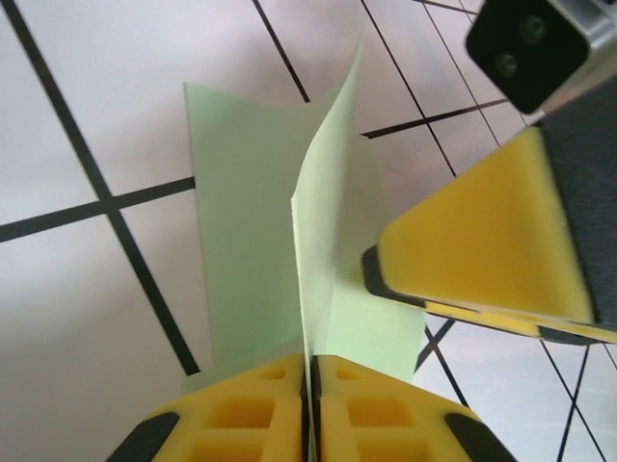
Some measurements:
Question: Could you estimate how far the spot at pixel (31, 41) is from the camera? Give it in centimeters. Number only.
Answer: 10.6

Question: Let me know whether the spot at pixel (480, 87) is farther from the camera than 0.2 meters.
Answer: yes

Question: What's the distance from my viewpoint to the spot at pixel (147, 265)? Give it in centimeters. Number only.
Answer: 10.5

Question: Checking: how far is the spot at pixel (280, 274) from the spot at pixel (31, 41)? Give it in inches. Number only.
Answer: 3.9

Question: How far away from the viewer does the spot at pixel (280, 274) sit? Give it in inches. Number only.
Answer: 5.2

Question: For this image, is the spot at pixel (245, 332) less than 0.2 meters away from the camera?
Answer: yes

